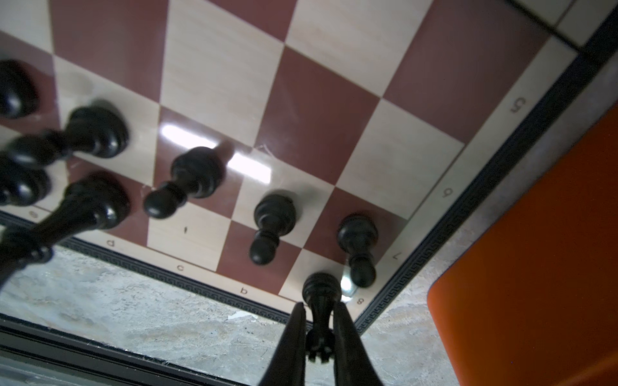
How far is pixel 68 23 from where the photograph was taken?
0.198 ft

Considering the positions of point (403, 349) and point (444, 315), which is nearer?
point (444, 315)

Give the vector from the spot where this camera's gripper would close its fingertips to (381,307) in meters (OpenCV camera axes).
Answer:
(0.032, 0.003, 0.012)

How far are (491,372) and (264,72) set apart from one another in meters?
0.12

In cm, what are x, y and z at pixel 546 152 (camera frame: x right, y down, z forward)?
(9.0, -1.4, 8.6)

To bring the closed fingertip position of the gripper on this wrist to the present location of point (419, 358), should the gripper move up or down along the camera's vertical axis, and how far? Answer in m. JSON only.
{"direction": "down", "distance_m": 0.060}

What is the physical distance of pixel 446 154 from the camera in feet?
0.24

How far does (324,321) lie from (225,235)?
0.05m

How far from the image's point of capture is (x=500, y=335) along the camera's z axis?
82 millimetres

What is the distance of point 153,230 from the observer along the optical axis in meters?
0.09

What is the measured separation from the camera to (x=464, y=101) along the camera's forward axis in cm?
6.5

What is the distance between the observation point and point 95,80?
0.218ft

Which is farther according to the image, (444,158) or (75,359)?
(75,359)

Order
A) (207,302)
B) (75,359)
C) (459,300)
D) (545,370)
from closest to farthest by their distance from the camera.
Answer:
(545,370)
(459,300)
(207,302)
(75,359)

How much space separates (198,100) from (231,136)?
0.045ft

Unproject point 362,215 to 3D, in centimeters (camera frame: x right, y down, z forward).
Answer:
(1.7, 0.9, 8.3)

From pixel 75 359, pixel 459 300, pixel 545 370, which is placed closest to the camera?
pixel 545 370

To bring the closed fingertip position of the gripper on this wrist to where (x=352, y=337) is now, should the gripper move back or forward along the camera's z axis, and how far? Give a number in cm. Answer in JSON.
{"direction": "back", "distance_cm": 2.0}

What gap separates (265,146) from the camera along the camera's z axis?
73mm

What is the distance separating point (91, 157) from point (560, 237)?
0.553 feet

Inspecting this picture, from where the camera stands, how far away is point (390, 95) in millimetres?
65

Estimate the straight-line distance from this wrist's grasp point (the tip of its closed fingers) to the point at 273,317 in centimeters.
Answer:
3.2

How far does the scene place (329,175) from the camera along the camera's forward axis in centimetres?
7.7

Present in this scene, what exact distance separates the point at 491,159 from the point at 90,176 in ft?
0.47

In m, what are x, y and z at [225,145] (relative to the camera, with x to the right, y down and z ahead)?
(-0.031, -0.014, 0.074)

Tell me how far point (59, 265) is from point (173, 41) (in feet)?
0.50

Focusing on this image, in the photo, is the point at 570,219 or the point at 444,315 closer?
the point at 570,219
